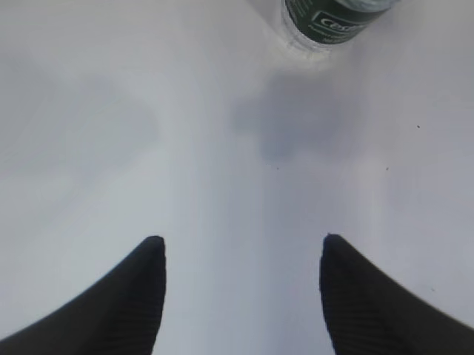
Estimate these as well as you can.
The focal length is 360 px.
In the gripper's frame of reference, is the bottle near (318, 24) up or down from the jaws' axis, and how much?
Up: 7.3 centimeters
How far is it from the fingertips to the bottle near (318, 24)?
About 15.9 centimeters
